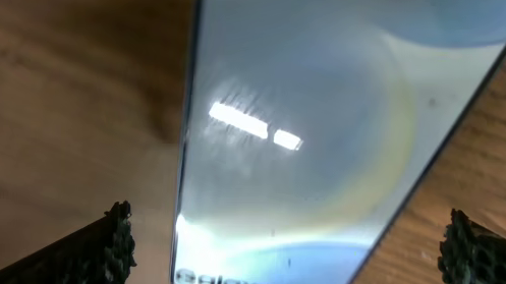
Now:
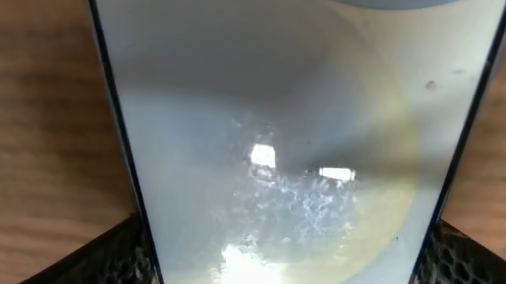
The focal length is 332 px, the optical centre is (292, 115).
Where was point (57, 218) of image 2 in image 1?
[117, 49]
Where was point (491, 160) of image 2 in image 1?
out of view
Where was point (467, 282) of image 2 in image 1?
on the gripper
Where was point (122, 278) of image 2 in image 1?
on the gripper
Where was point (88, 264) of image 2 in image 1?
on the gripper
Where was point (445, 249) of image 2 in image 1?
on the gripper
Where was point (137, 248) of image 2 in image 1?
on the gripper
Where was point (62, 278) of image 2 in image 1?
on the gripper
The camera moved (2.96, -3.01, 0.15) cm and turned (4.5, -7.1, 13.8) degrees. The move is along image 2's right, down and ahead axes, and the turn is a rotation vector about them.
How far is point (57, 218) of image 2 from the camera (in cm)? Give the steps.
In image 1: (117, 49)
Lens distortion: small
Without the rotation = (117, 49) rotated by (-4.5, 7.1, -13.8) degrees = (161, 114)
Disparity in x = 161 − 57 = 104 px
Pixels from centre = 161 − 292 = -131 px
Depth = (focal length × move right − pixels from centre × move ahead) ÷ disparity = (332 × 2.96 − (-131) × 0.15) ÷ 104 = (982.72 − (-19.65)) ÷ 104 = 1002.37 ÷ 104 = 9.6 cm
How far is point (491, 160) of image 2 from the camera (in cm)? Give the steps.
In image 1: out of view, so can't triangulate
Depth by eye ≈ 8.5 cm
